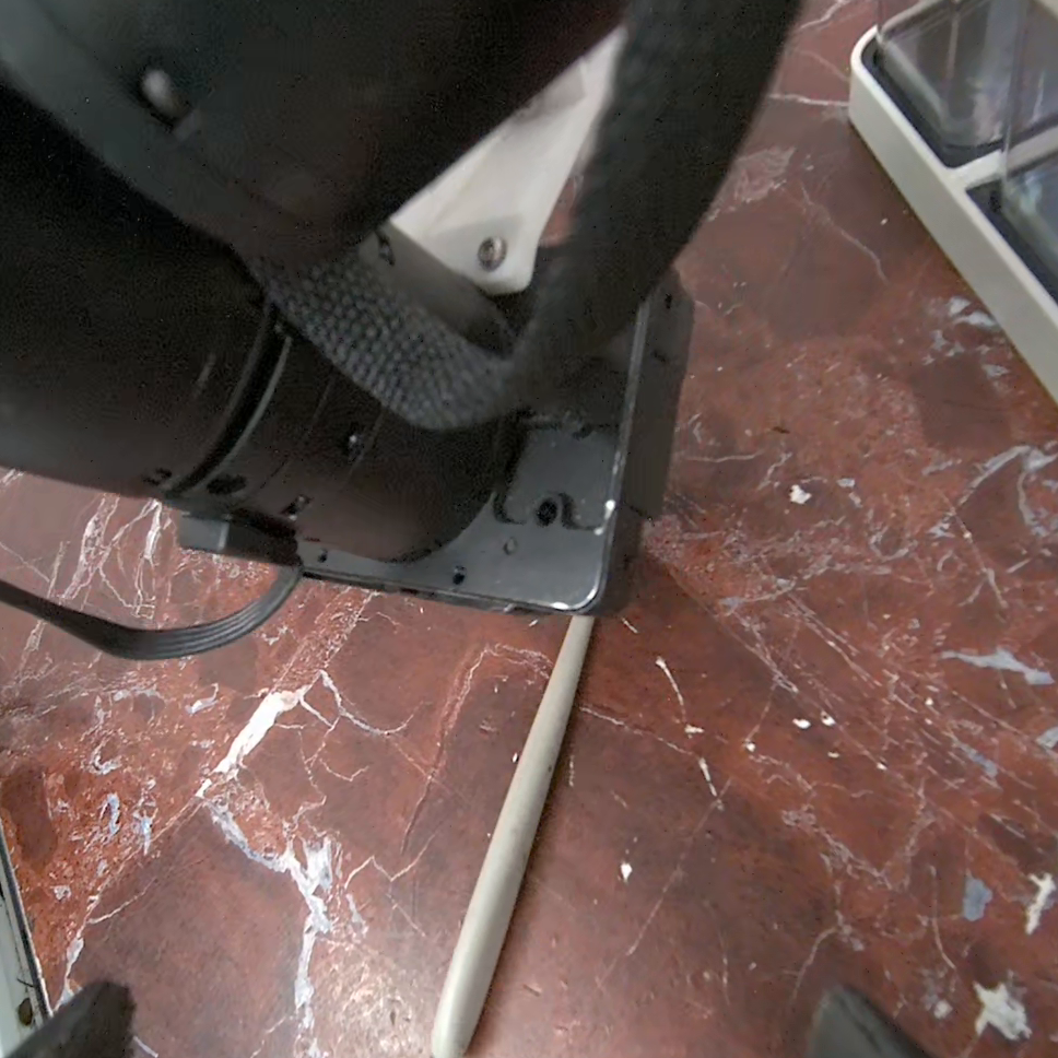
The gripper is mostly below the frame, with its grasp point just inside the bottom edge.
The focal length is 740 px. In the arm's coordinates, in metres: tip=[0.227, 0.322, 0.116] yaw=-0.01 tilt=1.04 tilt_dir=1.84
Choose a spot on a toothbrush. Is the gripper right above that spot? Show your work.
Toothbrush: pixel (510, 831)
Where the gripper would land: (650, 1030)
Error right in the image ~ -0.033 m
Error up in the image ~ 0.047 m
Image right, in the arm's axes = (cos(yaw), sin(yaw)) = (cos(-0.01), sin(-0.01)) = (1.000, -0.010)
Image up, in the arm's axes = (-sin(yaw), cos(yaw)) = (0.010, 1.000)
Move = error right * image right + error up * image up = -0.033 * (1.000, -0.010) + 0.047 * (0.010, 1.000) = (-0.033, 0.047) m
Target = tip + move = (0.227, 0.322) + (-0.033, 0.047) = (0.194, 0.369) m
Length of the move = sqrt((-0.033)**2 + 0.047**2) = 0.057 m
Lined up (within 0.02 m)? 0.057 >= 0.02, so no
